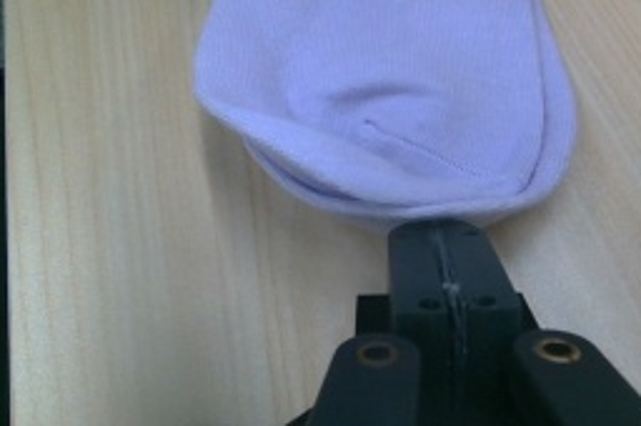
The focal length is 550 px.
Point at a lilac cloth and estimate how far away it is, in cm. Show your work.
Location: (379, 73)
Opposite edges: (196, 80), (567, 80)
Size in pixels = 567 - 196 = 371 px
Real size ≈ 8.4 cm
Depth = focal length × real size / size in pixels = 550 × 8.4 / 371 = 12.5 cm
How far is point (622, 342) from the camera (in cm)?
10.8
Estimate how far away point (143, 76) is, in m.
0.15
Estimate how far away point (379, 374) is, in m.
0.06
